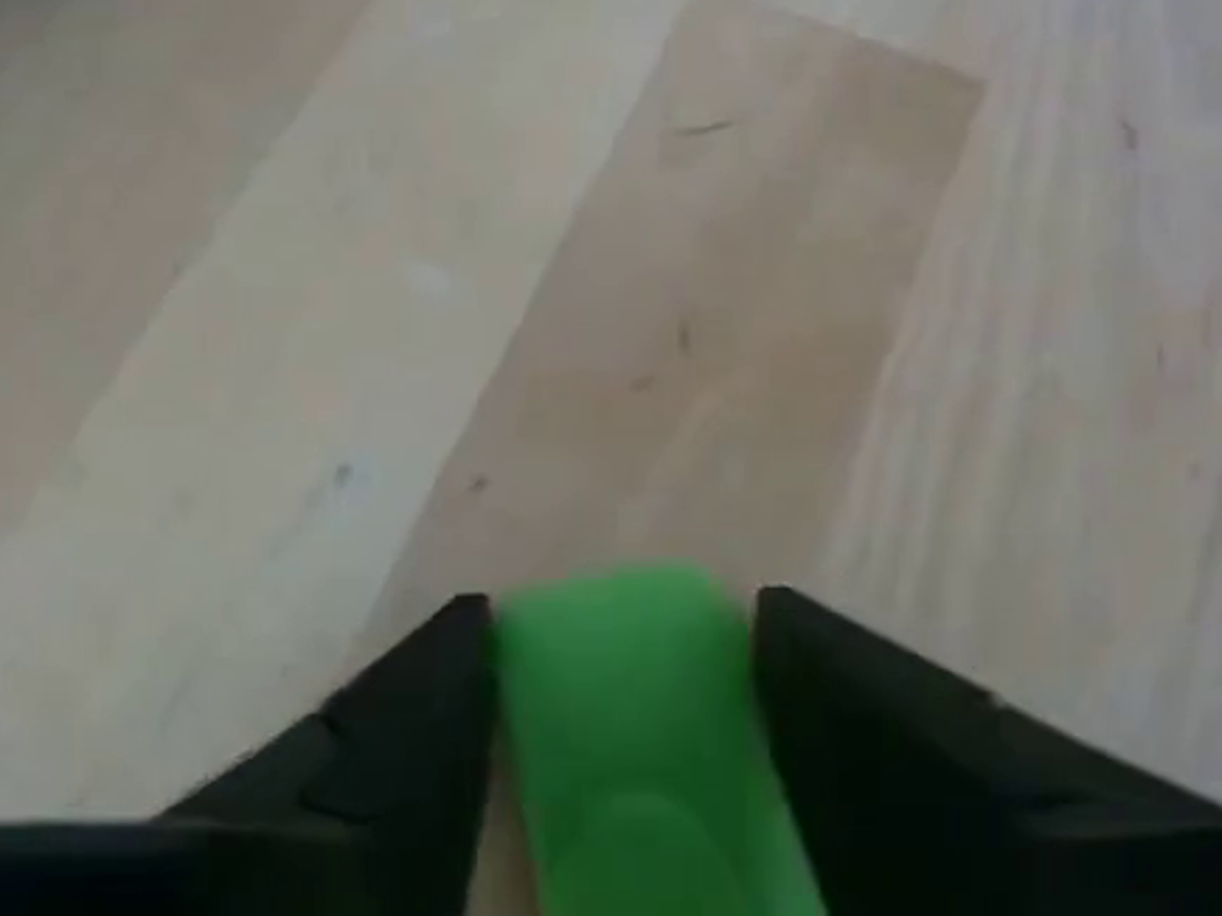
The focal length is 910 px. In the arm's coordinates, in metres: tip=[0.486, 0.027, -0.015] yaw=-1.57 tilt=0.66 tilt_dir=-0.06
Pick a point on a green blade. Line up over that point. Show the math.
Green blade: at (675, 880)
Going straight down, the gripper lands at: (614, 622)
Gap right in the image ≈ 0.003 m
Gap up in the image ≈ -0.027 m
Image right, in the arm's axes = (cos(yaw), sin(yaw)) = (cos(-1.57), sin(-1.57)) = (0.001, -1.000)
Image up, in the arm's axes = (-sin(yaw), cos(yaw)) = (1.000, 0.001)
Move = gap right · image right + gap up · image up = 0.003 · (0.001, -1.000) + (-0.027) · (1.000, 0.001) = (-0.027, -0.003) m
Target = tip + move = (0.486, 0.027) + (-0.027, -0.003) = (0.459, 0.024) m
Distance to move = √((-0.027)² + (-0.003)²) = 0.027 m
Lined up to begin with (within 0.02 m)? 0.027 ≥ 0.02, so no
